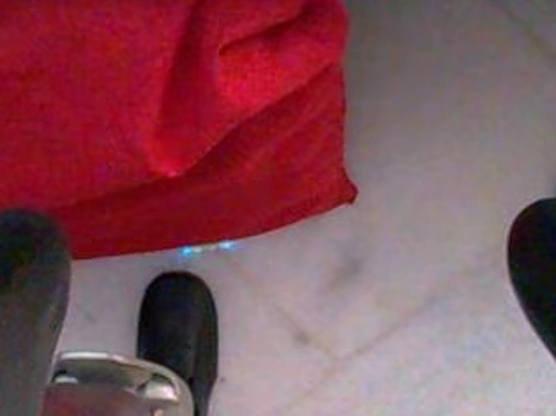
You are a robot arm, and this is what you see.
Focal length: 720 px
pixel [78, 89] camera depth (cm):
33.5
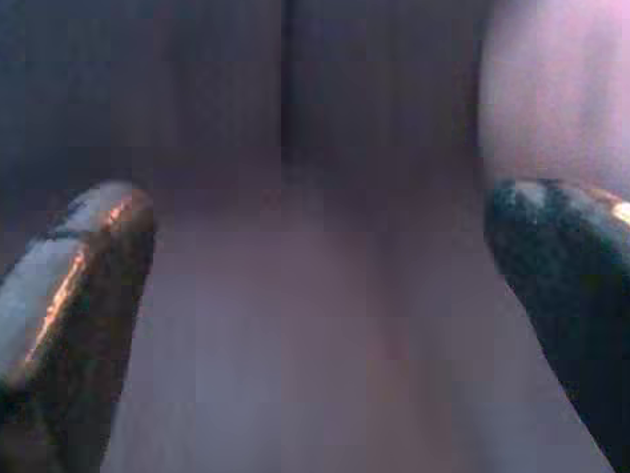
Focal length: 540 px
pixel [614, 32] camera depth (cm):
60.3
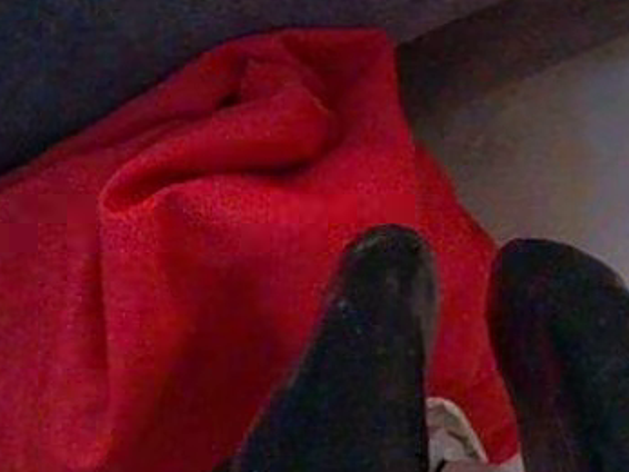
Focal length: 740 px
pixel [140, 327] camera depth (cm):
17.7
